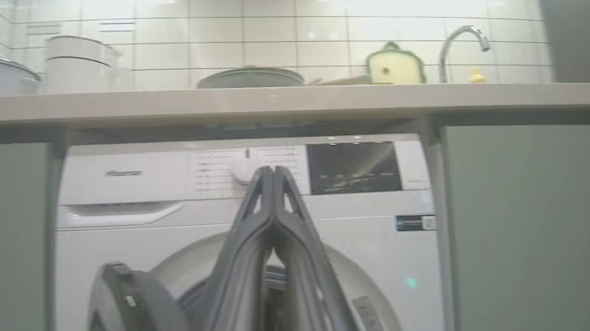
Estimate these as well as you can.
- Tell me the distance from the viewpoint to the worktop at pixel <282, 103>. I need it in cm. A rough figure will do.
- approximately 47 cm
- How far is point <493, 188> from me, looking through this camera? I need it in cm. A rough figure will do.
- approximately 51 cm
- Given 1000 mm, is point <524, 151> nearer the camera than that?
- yes
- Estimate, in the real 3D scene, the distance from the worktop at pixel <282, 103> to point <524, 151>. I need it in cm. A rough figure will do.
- approximately 43 cm
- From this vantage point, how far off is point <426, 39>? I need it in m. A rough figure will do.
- approximately 0.81 m
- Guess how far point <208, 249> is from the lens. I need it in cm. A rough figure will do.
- approximately 48 cm
